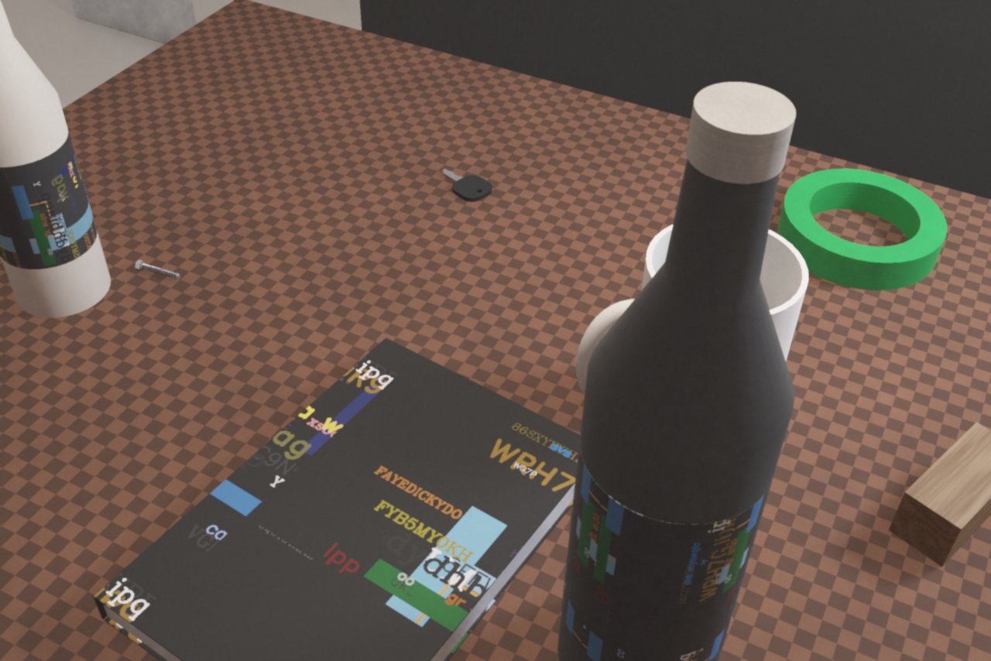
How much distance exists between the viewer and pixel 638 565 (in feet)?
1.362

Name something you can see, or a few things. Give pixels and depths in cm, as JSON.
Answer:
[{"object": "book", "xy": [357, 526], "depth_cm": 55.0}]

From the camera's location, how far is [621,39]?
1.128m

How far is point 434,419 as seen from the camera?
606 mm

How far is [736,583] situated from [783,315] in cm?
15.7

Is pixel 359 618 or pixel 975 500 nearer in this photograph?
pixel 359 618

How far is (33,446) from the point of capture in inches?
24.09

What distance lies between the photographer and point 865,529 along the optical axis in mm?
580

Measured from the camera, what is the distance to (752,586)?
1.809 ft

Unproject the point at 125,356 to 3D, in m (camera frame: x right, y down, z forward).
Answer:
(-0.229, 0.016, 0.667)

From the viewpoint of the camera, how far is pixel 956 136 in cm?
102.5

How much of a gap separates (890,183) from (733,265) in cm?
49.7

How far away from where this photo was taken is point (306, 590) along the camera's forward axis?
0.521 meters

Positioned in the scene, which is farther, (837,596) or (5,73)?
(5,73)

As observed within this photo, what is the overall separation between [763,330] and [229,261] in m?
0.467

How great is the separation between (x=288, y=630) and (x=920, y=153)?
2.667ft

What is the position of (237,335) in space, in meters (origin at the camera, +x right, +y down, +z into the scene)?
(-0.164, 0.003, 0.683)
